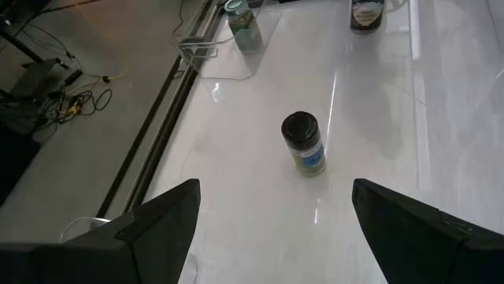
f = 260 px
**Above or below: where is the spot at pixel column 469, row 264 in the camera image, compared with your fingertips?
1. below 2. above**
1.

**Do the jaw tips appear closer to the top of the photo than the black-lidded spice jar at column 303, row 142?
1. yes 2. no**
2.

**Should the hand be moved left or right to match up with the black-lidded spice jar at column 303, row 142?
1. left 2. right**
2.

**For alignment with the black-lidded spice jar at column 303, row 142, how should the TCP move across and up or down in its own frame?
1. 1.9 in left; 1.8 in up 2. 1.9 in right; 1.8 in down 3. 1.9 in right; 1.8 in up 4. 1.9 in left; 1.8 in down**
2.

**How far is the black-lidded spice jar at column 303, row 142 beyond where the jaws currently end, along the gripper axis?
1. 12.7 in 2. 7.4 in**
2.

